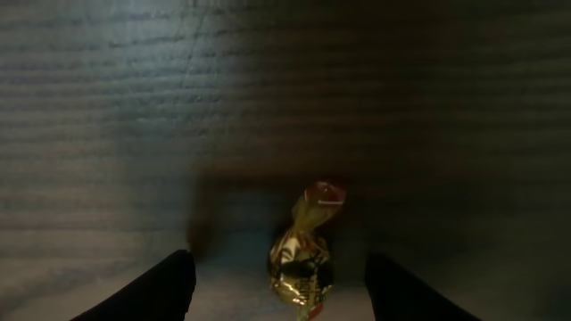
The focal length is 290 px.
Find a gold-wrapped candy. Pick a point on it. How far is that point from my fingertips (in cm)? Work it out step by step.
Where the fingertips would meet: pixel (284, 253), depth ≈ 9.9 cm
Gold-wrapped candy: pixel (304, 259), depth ≈ 8.8 cm
Ahead = object depth - fingertip depth = 8.8 - 9.9 = -1.1 cm
Right of the fingertips ≈ 0.6 cm
Down from the fingertips ≈ -0.2 cm
Distance = √(ahead² + right² + down²) = √((-1.1)² + 0.6² + (-0.2)²) = 1.3 cm
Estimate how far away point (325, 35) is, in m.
0.072
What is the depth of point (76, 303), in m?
0.109
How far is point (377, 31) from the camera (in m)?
0.072
